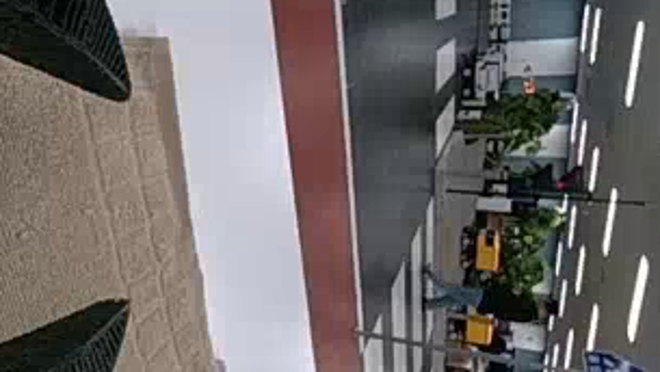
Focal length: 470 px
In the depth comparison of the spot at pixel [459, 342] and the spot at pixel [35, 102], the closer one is the spot at pixel [35, 102].
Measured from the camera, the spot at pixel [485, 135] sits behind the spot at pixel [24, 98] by 27.0 ft.
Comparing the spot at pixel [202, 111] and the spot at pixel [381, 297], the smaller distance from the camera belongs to the spot at pixel [202, 111].
